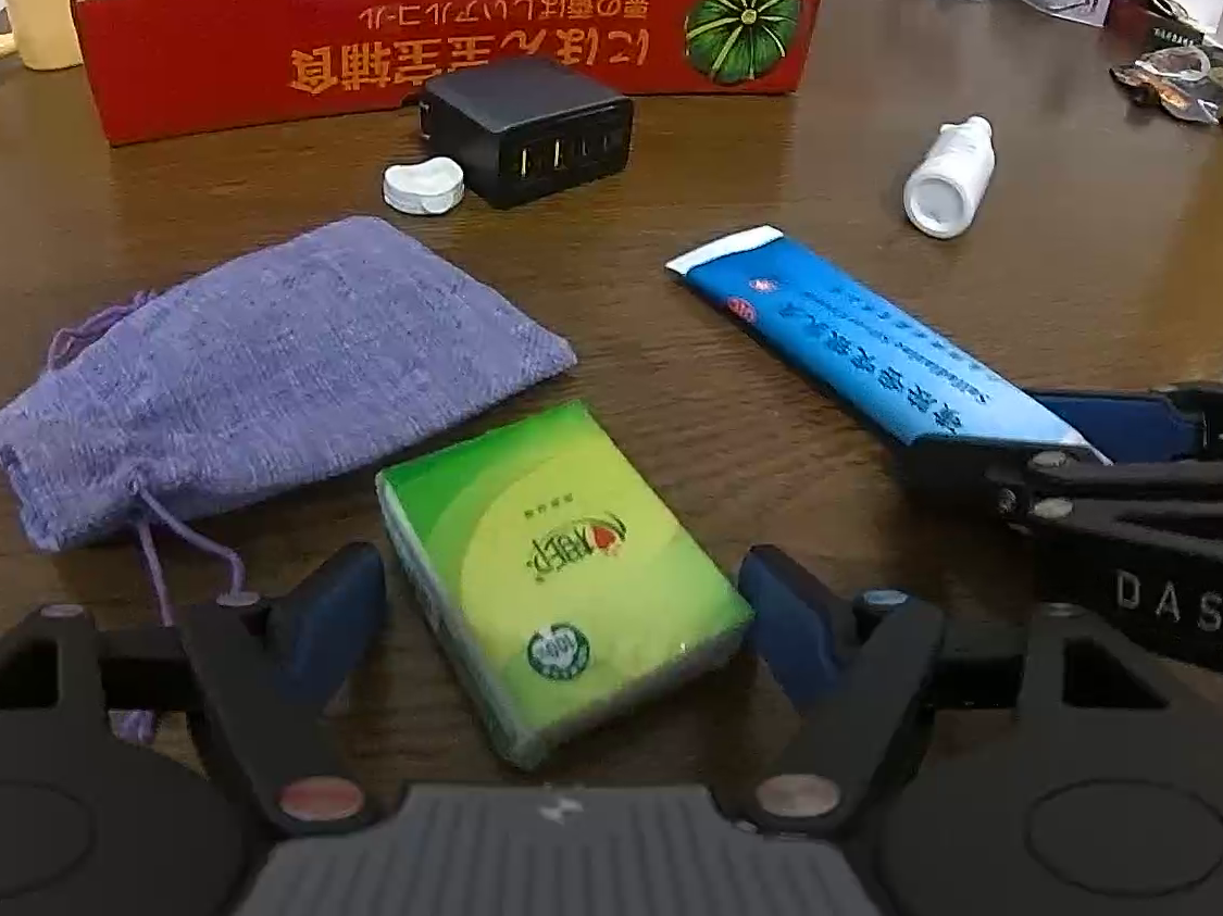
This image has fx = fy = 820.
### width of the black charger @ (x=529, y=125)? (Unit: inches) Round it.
3 inches

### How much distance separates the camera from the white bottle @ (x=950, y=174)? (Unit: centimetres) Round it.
27 centimetres

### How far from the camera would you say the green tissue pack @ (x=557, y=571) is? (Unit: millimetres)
146 millimetres

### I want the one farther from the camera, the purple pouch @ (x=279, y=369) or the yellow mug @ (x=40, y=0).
the yellow mug

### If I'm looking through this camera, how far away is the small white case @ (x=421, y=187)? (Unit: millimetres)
266 millimetres

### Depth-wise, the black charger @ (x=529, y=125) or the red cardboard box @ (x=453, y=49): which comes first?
the black charger

